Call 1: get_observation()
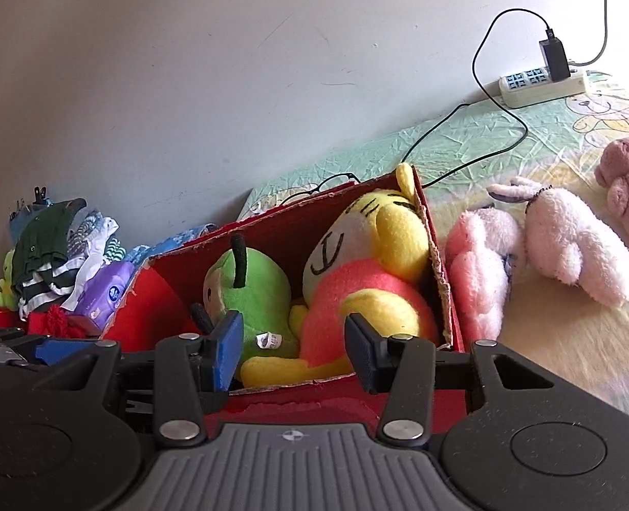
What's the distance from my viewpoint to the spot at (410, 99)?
Somewhere near 65.5 centimeters.

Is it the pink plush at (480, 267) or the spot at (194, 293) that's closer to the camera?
the pink plush at (480, 267)

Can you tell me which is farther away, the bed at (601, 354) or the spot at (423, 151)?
The spot at (423, 151) is the farther one.

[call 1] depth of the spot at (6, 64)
Its depth is about 63.4 centimeters.

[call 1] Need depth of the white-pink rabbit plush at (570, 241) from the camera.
I'd say 24.9 centimeters.

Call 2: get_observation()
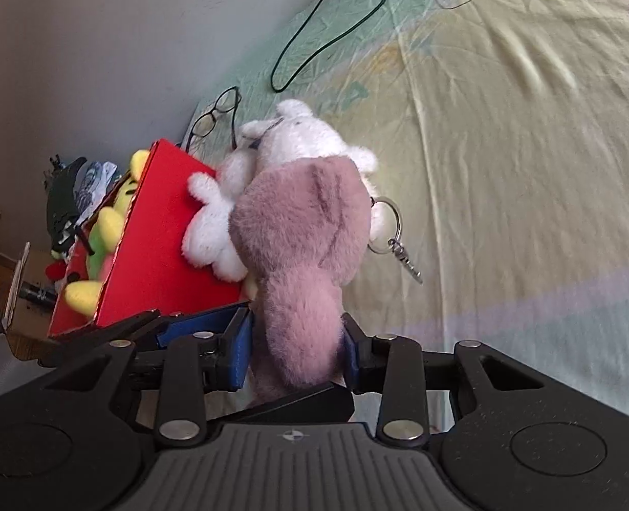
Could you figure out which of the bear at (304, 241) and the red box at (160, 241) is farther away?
It would be the red box.

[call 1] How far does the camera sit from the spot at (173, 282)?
It's 40.7 centimeters away.

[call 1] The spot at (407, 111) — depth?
Estimated at 67.1 centimeters.

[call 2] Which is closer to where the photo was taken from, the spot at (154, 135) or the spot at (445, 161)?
The spot at (445, 161), it seems.

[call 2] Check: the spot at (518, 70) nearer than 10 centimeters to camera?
no

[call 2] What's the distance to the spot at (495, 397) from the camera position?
6.5 centimeters.

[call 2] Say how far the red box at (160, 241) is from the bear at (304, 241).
Straight line: 22.2 centimeters.

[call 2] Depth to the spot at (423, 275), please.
Depth: 22.9 centimeters.

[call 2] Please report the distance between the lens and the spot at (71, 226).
It's about 86.6 centimeters away.

